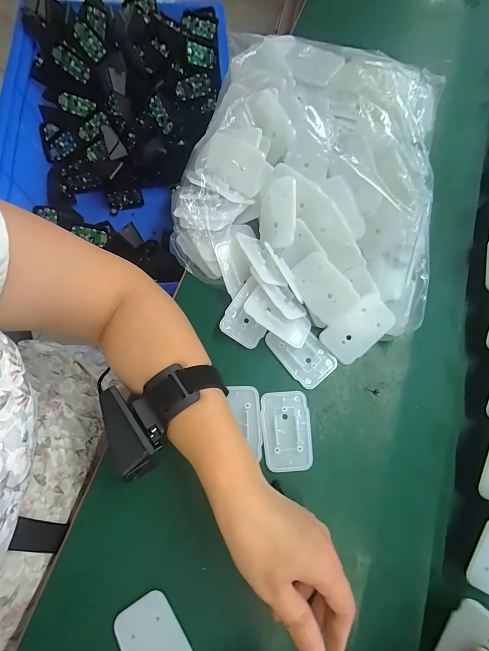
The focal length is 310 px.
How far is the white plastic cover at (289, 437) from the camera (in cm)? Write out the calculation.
Endpoints: (283, 392), (289, 472)
Real span ≈ 7.5 cm
Span in the image = √((289 − 283)² + (472 − 392)²) = 80 px
Depth = focal length × real span ÷ span in the image = 310 × 7.5 ÷ 80 = 29.1 cm
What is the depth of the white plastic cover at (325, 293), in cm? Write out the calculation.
Endpoints: (304, 258), (343, 314)
Real span ≈ 6.8 cm
Span in the image = √((343 − 304)² + (314 − 258)²) = 68 px
Depth = focal length × real span ÷ span in the image = 310 × 6.8 ÷ 68 = 31.0 cm
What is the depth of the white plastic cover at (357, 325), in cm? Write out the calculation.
Endpoints: (330, 352), (386, 305)
Real span ≈ 7.1 cm
Span in the image = √((386 − 330)² + (352 − 305)²) = 73 px
Depth = focal length × real span ÷ span in the image = 310 × 7.1 ÷ 73 = 30.2 cm
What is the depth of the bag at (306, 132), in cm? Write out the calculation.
Endpoints: (172, 197), (427, 273)
Real span ≈ 28.2 cm
Span in the image = √((427 − 172)² + (273 − 197)²) = 266 px
Depth = focal length × real span ÷ span in the image = 310 × 28.2 ÷ 266 = 32.9 cm
